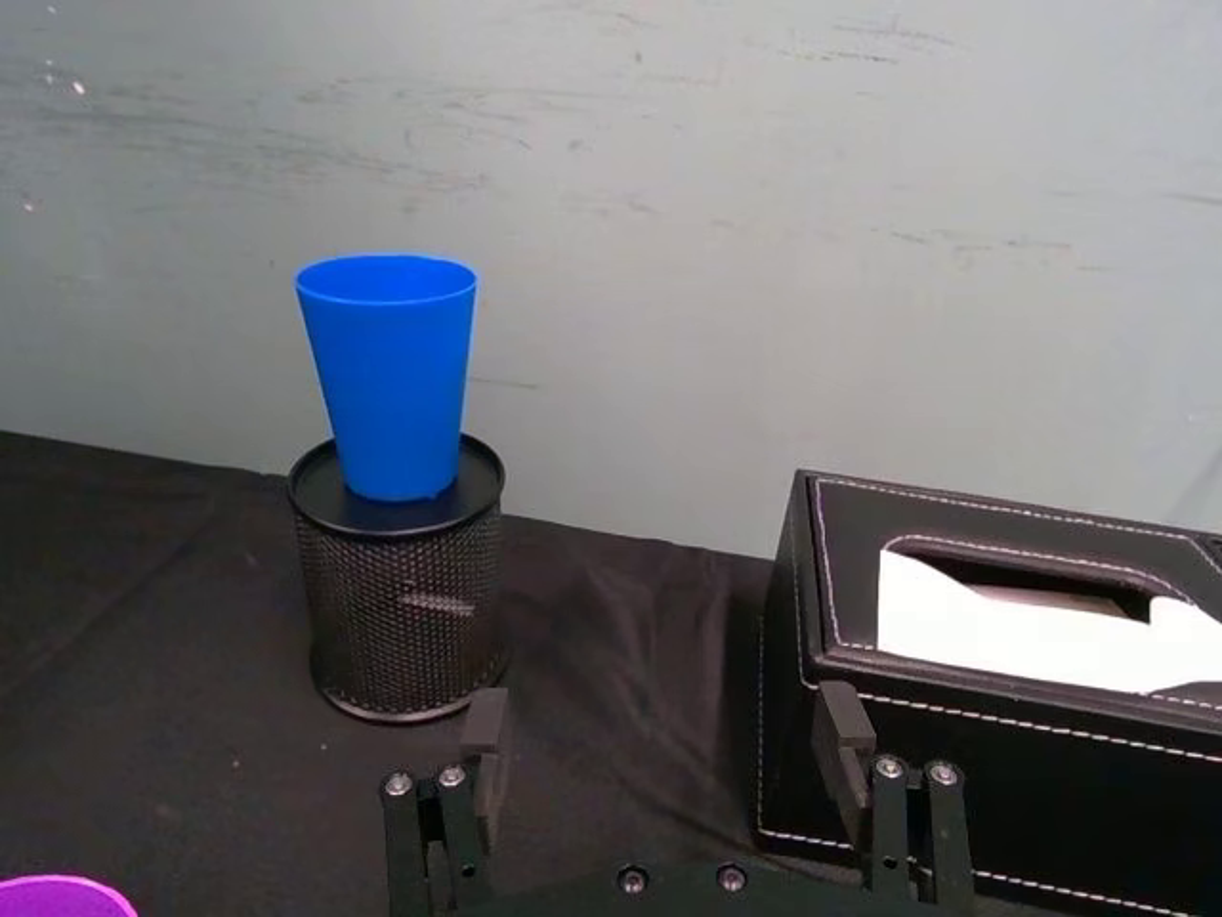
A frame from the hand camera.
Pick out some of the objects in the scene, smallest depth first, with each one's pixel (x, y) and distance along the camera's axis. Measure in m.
1. black leather tissue box: [1070, 663], 0.236 m
2. blue plastic cup: [388, 335], 0.246 m
3. white tissue: [925, 614], 0.253 m
4. black mesh pen holder: [401, 597], 0.280 m

